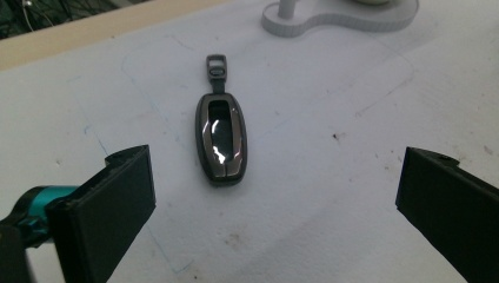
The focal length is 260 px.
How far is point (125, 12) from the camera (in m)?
0.338
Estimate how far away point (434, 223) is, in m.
0.078
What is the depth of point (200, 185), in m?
0.194
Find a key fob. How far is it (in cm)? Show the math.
Location: (220, 127)
Endpoints: (195, 122), (243, 117)
Size in pixels = sqrt((243 - 195)^2 + (122 - 117)^2) = 48 px
Real size: about 4.0 cm
Distance from the camera = focal length * real size / size in pixels = 260 * 4.0 / 48 = 21.7 cm
